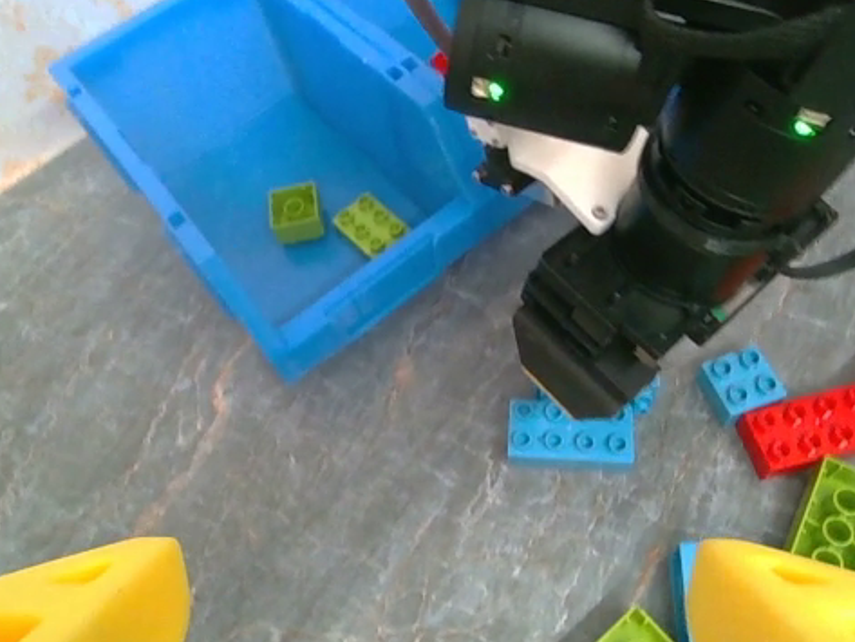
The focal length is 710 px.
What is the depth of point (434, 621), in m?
0.350
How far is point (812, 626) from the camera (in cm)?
6.7
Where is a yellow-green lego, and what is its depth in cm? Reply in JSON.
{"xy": [366, 223], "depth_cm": 46.4}
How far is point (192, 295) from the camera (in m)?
0.472
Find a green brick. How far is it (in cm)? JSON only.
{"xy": [839, 523], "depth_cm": 33.1}
